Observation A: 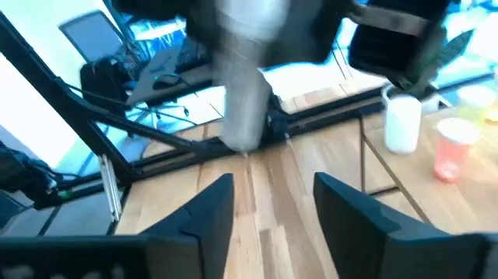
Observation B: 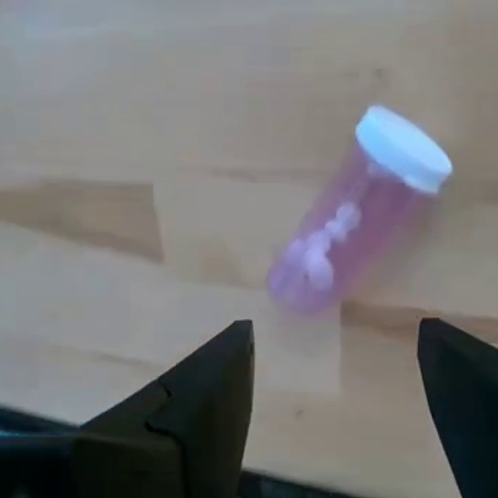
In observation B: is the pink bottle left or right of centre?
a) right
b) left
a
